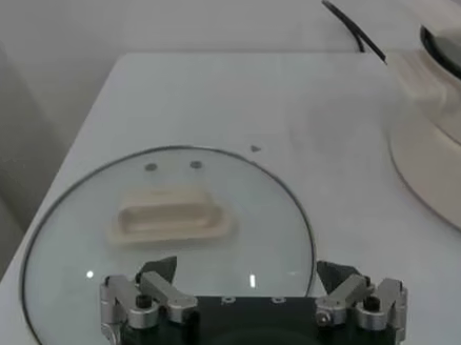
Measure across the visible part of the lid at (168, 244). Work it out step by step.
Physical size ≈ 28.4 cm
Edges: (22, 303), (291, 195)
Apparent size = √((291 − 22)² + (303 − 195)²) = 290 px
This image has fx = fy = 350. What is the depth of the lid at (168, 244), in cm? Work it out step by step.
Distance from the camera = focal length × physical size / apparent size = 350 × 28.4 / 290 = 34.3 cm
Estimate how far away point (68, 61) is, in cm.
64.5
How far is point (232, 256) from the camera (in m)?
0.34
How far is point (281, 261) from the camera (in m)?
0.33
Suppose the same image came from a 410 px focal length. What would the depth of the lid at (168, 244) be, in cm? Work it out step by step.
Distance from the camera = focal length × physical size / apparent size = 410 × 28.4 / 290 = 40.2 cm
